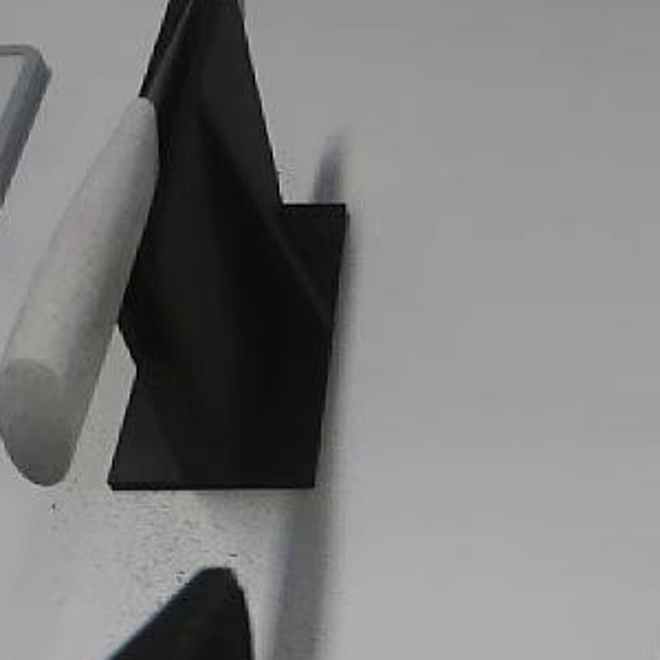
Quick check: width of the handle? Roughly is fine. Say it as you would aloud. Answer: one inch
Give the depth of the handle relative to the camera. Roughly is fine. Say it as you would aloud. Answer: eleven inches
